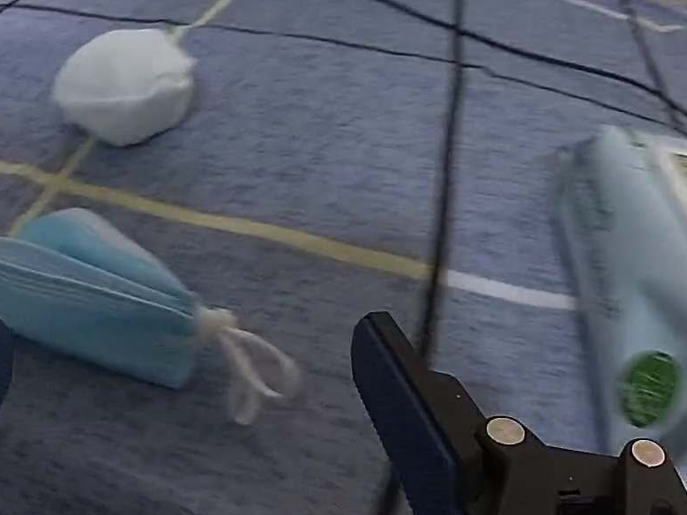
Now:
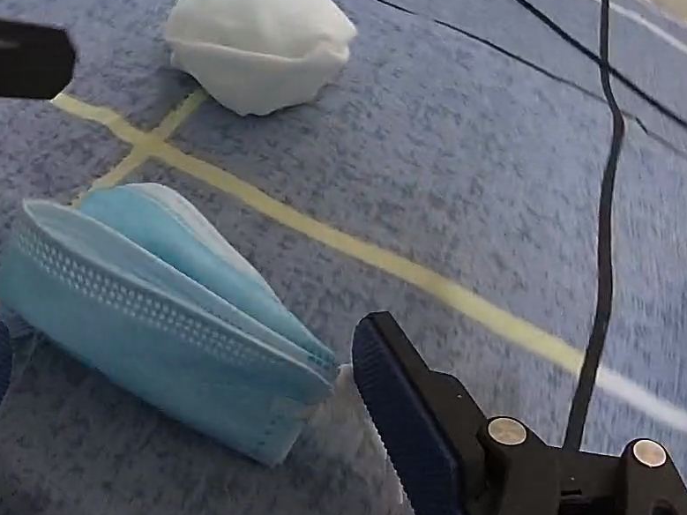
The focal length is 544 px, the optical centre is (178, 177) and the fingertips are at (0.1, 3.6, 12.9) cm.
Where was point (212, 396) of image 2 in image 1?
[116, 343]
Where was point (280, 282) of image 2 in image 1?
[160, 256]
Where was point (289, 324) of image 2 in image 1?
[169, 284]
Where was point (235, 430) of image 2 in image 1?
[139, 364]
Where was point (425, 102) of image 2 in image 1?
[273, 103]
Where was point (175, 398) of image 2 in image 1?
[92, 349]
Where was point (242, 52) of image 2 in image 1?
[107, 100]
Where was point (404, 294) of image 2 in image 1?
[255, 247]
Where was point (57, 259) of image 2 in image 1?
[1, 274]
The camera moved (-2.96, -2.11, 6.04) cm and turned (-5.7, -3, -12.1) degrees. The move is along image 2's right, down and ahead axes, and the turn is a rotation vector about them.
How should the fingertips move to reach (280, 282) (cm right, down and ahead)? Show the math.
In image 1: (160, 256)
Lens distortion: small
With the camera's turn undone = (160, 256) rotated by (5.7, 3, 12.1) degrees = (178, 199)
Disparity in x = 178 − 280 = -102 px
Pixels from centre = 178 − 178 = 0 px
Depth = (focal length × move right − pixels from centre × move ahead) / disparity = (544 × (-2.96) − 0 × 6.04) / (-102) = (-1610.24 − 0) / (-102) = -1610.24 / (-102) = 15.8 cm
Right of the camera = (x − centre x) × depth / focal length = (280 − 178) × 15.8 / 544 = 3.0 cm
Down from the camera = (y − centre y) × depth / focal length = (282 − 177) × 15.8 / 544 = 3.0 cm
Offset = (right, down, depth) − fingertips = (3.0, 3.0, 15.8) − (0.1, 3.6, 12.9) = (2.9, -0.6, 2.9) cm
Would the fingertips close on that exact spot? no
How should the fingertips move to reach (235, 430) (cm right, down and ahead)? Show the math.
In image 1: (139, 364)
Lens distortion: too large to triangulate
Depth ≈ 11.4 cm
Right of the camera ≈ 1.3 cm
Down from the camera ≈ 5.8 cm
Offset = (right, down, depth) − fingertips = (1.3, 5.8, 11.4) − (0.1, 3.6, 12.9) = (1.2, 2.2, -1.5) cm
Would the fingertips close on that exact spot? maybe
